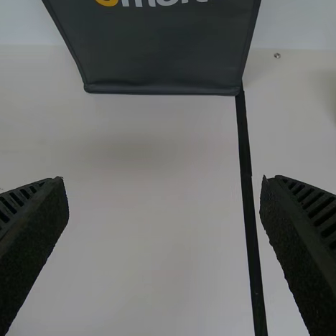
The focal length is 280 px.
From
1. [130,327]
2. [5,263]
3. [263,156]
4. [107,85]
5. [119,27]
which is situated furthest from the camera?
[107,85]

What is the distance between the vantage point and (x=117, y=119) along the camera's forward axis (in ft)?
1.719

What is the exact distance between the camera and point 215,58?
46.9 cm

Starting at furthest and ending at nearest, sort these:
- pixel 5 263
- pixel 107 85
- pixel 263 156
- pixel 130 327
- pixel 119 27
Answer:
pixel 107 85, pixel 263 156, pixel 119 27, pixel 130 327, pixel 5 263

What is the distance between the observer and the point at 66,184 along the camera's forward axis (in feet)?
1.557

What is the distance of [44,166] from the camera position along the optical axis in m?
0.489

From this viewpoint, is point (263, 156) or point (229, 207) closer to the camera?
point (229, 207)

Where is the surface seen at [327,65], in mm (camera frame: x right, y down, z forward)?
(331, -214, 561)

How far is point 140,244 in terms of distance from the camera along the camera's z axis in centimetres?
42.7

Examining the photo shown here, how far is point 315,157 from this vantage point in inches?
18.70

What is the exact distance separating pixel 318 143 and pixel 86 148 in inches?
16.14

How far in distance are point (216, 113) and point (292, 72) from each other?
0.191m

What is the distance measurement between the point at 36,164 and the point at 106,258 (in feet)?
0.668

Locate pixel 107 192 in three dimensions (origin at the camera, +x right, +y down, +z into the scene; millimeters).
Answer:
(-98, 39, 465)

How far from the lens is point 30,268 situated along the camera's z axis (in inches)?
3.44

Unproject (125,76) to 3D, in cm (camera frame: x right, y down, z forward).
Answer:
(-7.6, -16.6, 51.5)

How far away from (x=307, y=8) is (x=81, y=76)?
0.435 metres

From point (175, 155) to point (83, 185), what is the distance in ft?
0.527

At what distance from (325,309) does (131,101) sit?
0.513m

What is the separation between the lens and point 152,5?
38.7 cm

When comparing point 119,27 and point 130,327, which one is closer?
point 130,327

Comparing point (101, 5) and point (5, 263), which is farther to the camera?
point (101, 5)

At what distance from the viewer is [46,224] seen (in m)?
0.098
